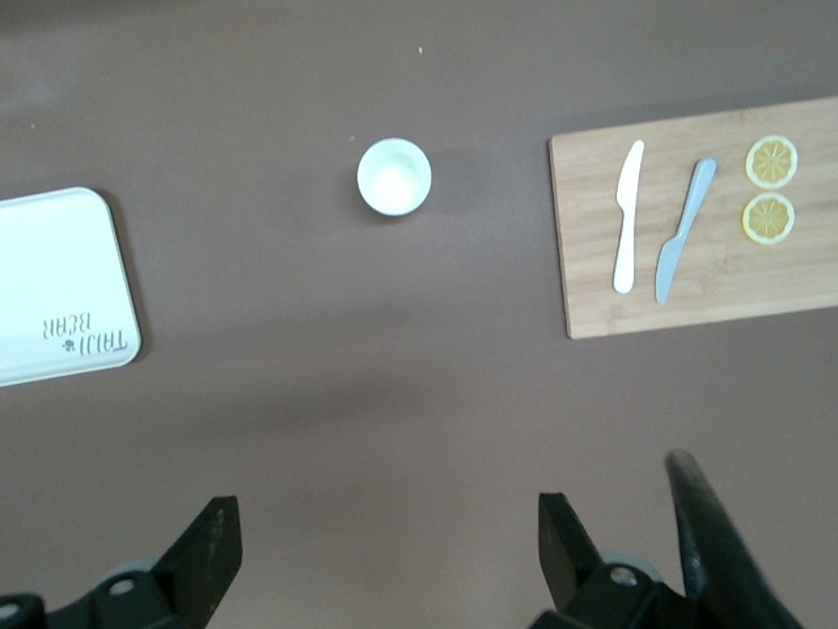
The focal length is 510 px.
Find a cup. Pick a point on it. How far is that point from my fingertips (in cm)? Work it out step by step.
Where the fingertips would meet: pixel (388, 501), depth ≈ 16.4 cm
Cup: pixel (394, 169), depth ≈ 56.1 cm
Ahead = object depth − fingertip depth = 56.1 − 16.4 = 39.7 cm
Right of the fingertips ≈ -2.0 cm
Down from the fingertips ≈ -22.2 cm
Straight-line distance = √(ahead² + right² + down²) = √(39.7² + (-2.0)² + (-22.2)²) = 45.5 cm
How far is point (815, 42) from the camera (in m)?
0.570
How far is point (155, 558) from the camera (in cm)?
66.8
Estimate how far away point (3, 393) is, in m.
0.645
